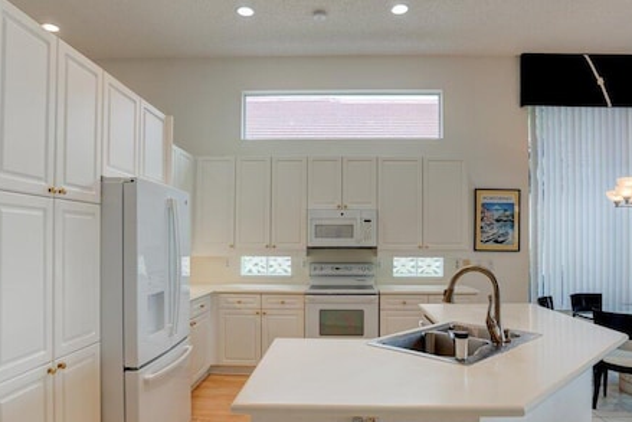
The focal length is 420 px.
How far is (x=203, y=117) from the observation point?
4.94 meters

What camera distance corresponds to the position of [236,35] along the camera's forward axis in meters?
4.32

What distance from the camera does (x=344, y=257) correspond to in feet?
15.4

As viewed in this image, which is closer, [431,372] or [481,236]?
[431,372]

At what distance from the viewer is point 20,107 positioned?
1801mm

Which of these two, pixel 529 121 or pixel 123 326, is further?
pixel 529 121

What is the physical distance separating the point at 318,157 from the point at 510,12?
2.23m

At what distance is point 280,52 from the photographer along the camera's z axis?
15.5 ft

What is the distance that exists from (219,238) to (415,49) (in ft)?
9.78

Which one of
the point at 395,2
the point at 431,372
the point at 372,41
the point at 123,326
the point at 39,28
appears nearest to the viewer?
the point at 431,372

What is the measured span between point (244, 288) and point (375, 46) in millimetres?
2943

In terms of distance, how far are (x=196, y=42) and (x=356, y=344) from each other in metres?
3.81

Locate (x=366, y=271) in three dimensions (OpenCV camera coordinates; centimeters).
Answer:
(56, 67, 450)

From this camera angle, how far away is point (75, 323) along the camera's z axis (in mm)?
2114

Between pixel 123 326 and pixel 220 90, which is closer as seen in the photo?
pixel 123 326

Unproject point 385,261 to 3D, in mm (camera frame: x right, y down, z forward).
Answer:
(802, 588, 4752)

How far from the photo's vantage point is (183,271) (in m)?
2.87

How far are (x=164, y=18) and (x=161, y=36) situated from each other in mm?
430

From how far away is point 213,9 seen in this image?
12.5 ft

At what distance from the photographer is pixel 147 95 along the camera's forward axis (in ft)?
16.3

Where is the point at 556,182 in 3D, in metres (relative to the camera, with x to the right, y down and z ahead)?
(2.76, -0.32, 4.71)

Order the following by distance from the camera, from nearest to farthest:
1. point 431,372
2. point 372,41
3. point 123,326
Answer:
point 431,372
point 123,326
point 372,41

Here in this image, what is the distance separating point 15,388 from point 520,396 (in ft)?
6.37
